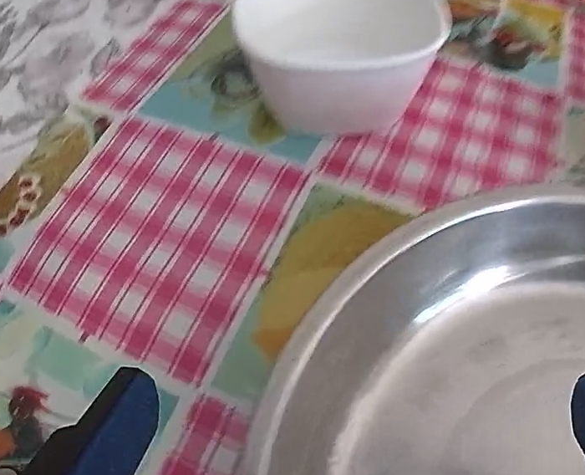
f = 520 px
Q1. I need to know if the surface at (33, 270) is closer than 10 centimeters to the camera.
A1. no

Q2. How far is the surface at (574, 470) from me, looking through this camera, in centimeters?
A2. 14.9

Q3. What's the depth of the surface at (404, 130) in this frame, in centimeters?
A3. 27.7

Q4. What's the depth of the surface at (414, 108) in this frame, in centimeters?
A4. 28.6

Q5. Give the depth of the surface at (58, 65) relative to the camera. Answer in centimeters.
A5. 33.0

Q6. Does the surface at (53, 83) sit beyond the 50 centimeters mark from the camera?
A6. no

